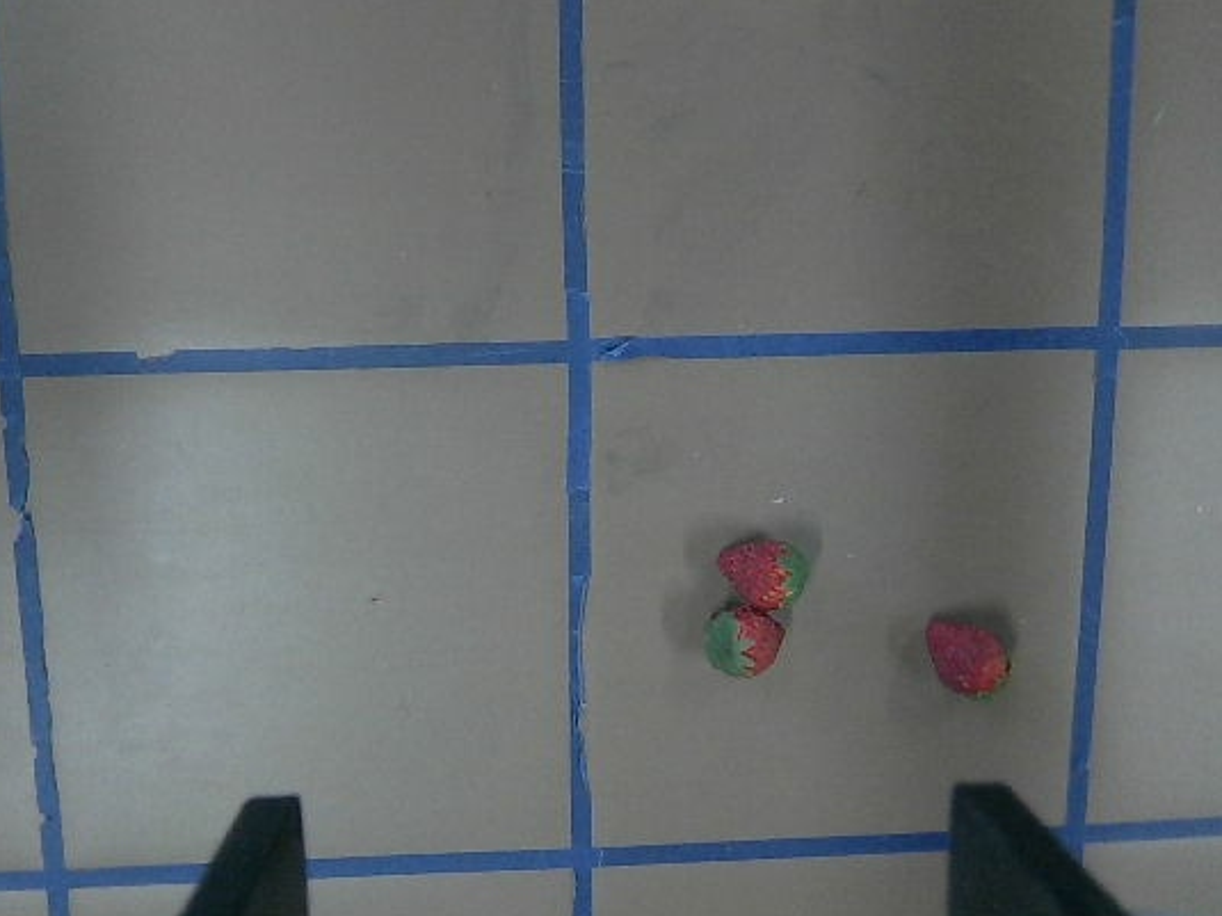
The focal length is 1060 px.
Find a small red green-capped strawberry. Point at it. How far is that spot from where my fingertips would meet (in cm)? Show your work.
Where the fingertips would meet: pixel (620, 814), depth ~ 16.0 cm
Small red green-capped strawberry: pixel (743, 636), depth ~ 45.6 cm
Forward = object depth - fingertip depth = 45.6 - 16.0 = 29.6 cm
Right of the fingertips ~ 7.5 cm
Down from the fingertips ~ 3.0 cm
Straight-line distance = sqrt(forward**2 + right**2 + down**2) = sqrt(29.6**2 + 7.5**2 + 3.0**2) = 30.7 cm
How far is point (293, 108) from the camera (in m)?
0.440
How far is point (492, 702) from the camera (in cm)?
48.6
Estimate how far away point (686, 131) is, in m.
0.449
